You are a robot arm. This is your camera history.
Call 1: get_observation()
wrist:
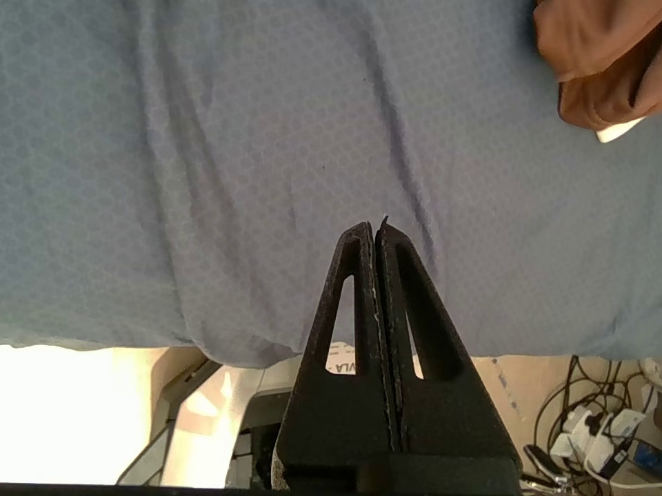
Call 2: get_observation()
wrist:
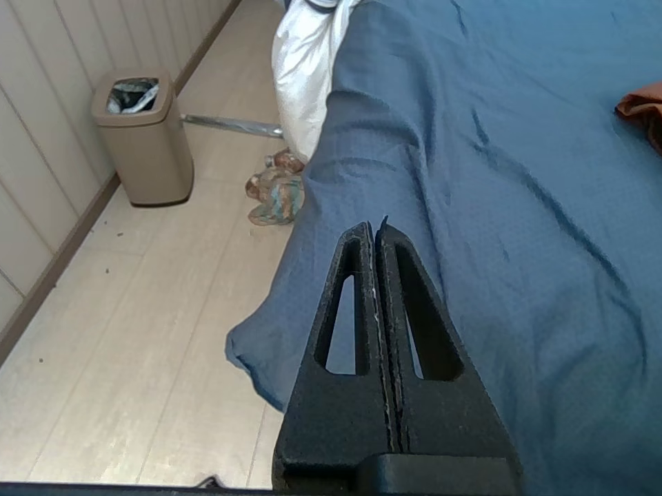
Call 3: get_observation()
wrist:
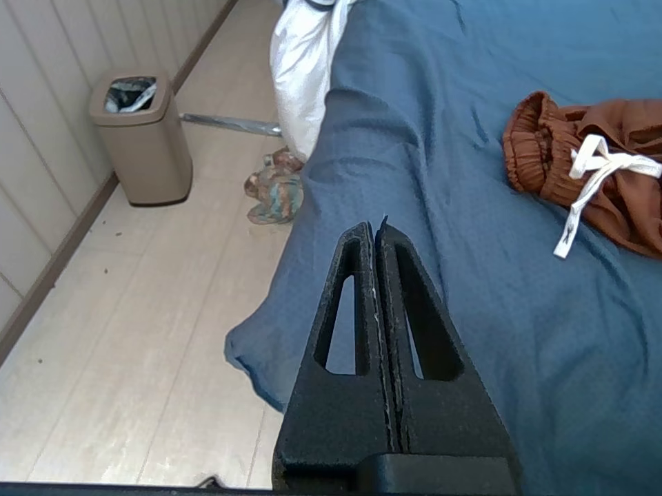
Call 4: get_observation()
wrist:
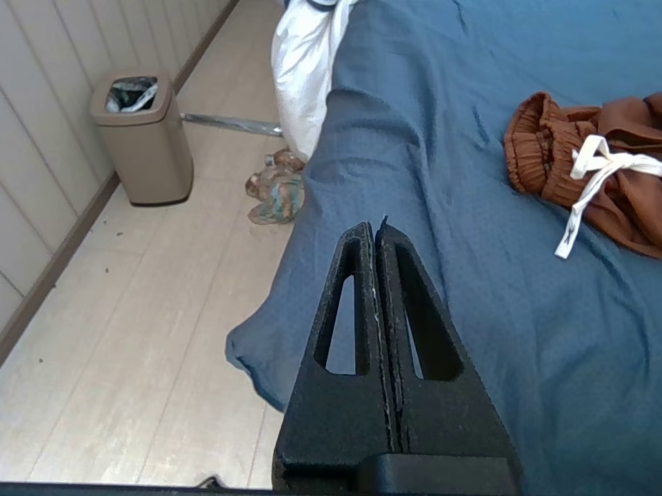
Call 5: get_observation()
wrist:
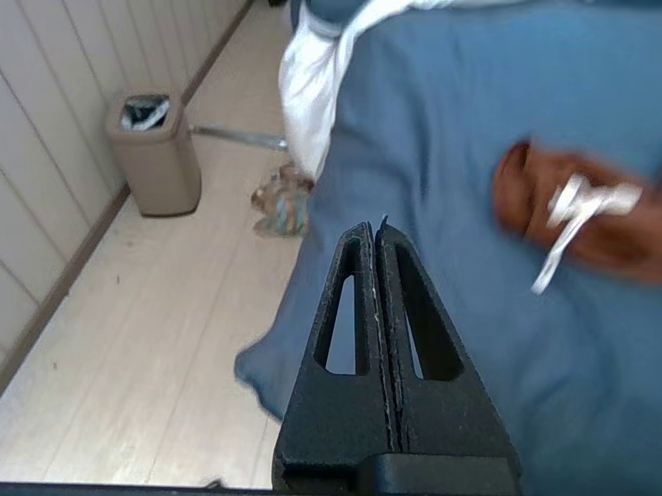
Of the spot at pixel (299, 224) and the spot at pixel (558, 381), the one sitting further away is the spot at pixel (299, 224).
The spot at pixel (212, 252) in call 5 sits 116.6 cm from the camera.
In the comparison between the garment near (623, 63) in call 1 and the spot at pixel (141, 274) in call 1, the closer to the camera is the spot at pixel (141, 274) in call 1.
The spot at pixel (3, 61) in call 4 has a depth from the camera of 83.2 cm.
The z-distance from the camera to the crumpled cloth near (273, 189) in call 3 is 116.9 cm.
